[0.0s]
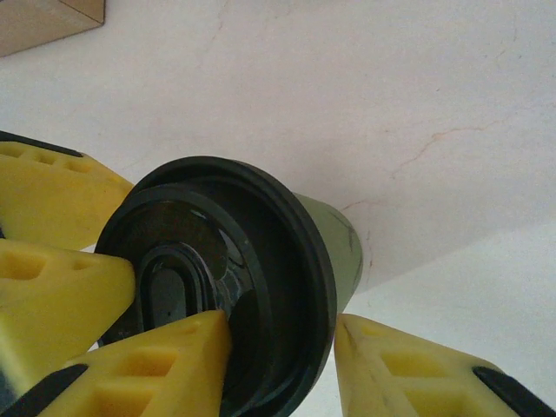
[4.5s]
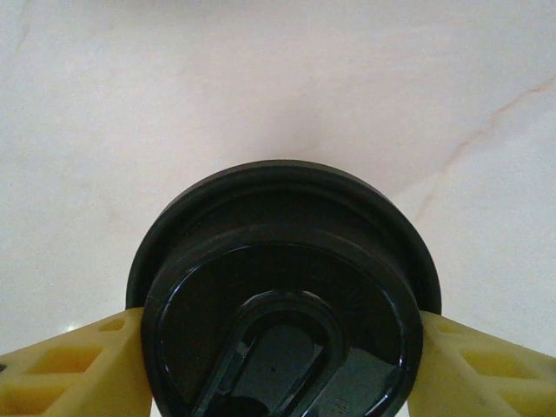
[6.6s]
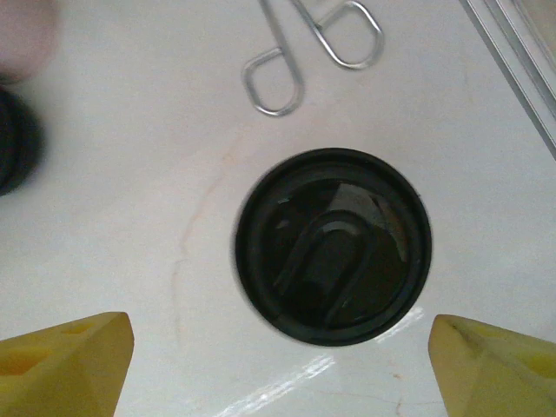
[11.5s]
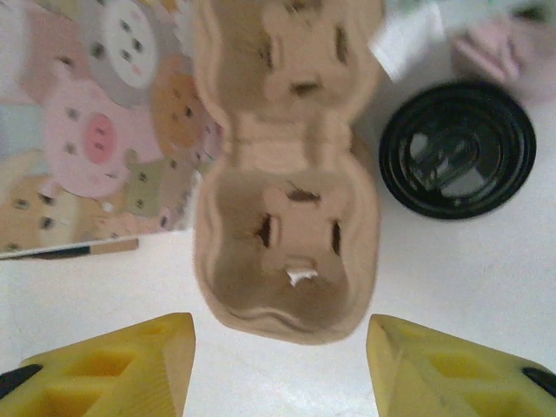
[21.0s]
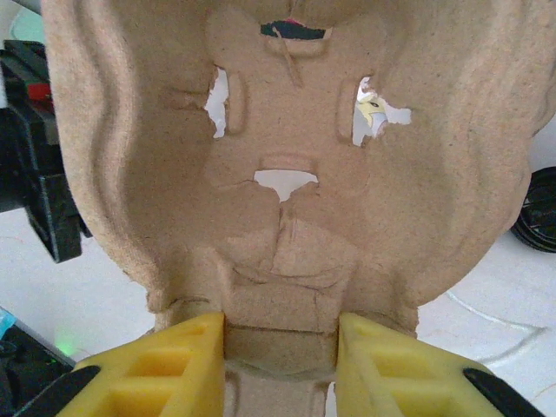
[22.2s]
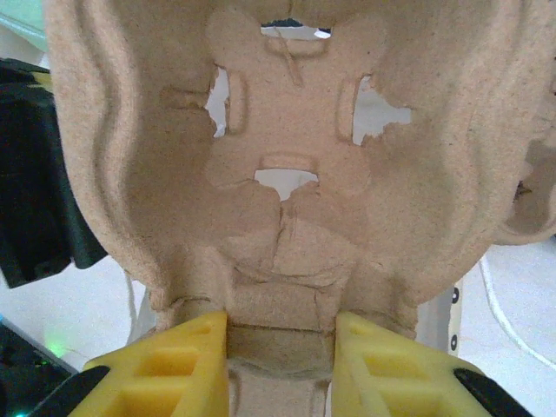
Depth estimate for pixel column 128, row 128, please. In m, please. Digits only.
0.077
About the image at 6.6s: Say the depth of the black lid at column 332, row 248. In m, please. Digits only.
0.138
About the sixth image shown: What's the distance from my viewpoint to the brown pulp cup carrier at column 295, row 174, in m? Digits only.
0.118
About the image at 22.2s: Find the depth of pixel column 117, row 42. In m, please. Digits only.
0.071
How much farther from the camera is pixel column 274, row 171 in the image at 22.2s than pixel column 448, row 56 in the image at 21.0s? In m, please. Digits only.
0.039
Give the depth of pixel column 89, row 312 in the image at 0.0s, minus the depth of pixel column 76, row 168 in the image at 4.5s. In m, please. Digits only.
-0.129
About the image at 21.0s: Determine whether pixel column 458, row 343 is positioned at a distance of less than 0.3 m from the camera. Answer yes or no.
No
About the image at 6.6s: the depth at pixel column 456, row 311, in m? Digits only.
0.256
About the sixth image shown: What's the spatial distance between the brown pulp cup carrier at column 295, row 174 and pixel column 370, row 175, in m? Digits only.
0.025
